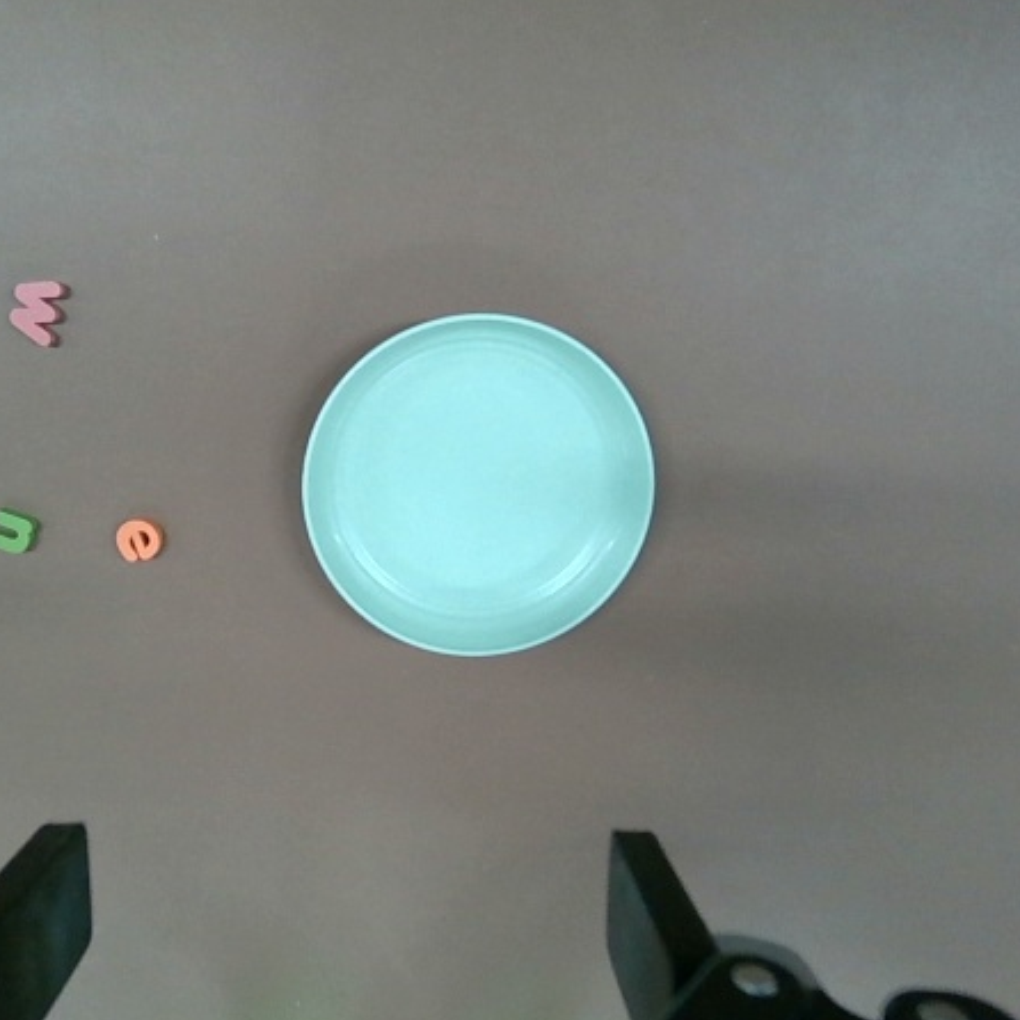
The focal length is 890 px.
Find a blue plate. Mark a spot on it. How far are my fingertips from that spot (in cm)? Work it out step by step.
Where the fingertips would meet: pixel (357, 849), depth ≈ 16.4 cm
Blue plate: pixel (479, 467), depth ≈ 51.7 cm
Ahead = object depth - fingertip depth = 51.7 - 16.4 = 35.3 cm
Right of the fingertips ≈ 4.8 cm
Down from the fingertips ≈ -9.5 cm
Straight-line distance = √(ahead² + right² + down²) = √(35.3² + 4.8² + (-9.5)²) = 36.9 cm
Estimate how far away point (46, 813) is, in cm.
58.9
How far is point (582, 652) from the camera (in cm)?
55.8
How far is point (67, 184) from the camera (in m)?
0.474
